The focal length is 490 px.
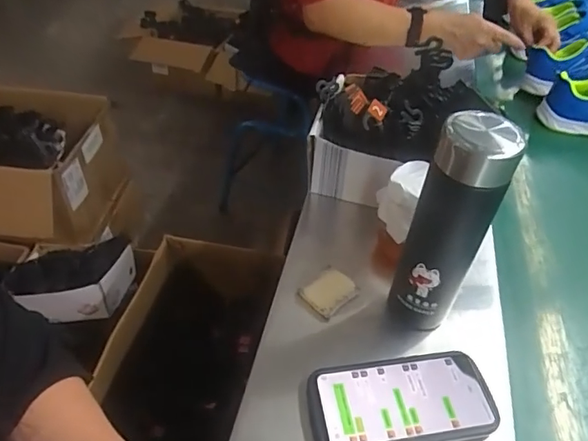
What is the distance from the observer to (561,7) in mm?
1011

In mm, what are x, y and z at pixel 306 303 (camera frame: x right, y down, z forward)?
(13, 89, 518)

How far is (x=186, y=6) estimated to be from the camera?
7.590 ft

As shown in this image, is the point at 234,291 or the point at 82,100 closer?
the point at 234,291

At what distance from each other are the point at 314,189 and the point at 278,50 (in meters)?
0.677

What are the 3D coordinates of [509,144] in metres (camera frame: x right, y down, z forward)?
(0.158, -0.056, 0.355)

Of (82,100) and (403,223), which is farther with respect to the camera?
(82,100)

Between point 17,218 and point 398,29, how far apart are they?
2.913 ft

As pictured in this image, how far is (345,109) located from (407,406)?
0.347 meters

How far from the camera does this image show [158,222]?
1.742m

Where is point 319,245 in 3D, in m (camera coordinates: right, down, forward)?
(0.033, 0.033, 0.636)

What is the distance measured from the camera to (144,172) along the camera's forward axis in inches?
73.12

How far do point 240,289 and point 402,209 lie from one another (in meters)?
0.512

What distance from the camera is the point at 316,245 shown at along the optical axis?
0.639 m

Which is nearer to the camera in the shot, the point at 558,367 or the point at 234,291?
the point at 558,367

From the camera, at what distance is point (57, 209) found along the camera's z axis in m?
1.114

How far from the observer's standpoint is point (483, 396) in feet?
1.440

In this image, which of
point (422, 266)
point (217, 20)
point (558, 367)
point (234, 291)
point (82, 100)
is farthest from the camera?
point (217, 20)

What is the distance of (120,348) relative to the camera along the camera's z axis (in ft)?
3.230

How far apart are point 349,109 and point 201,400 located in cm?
53.0

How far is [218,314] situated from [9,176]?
1.786ft

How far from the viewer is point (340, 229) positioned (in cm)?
63.3

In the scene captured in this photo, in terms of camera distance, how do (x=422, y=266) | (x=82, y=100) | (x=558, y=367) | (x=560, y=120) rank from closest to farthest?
1. (x=422, y=266)
2. (x=558, y=367)
3. (x=560, y=120)
4. (x=82, y=100)
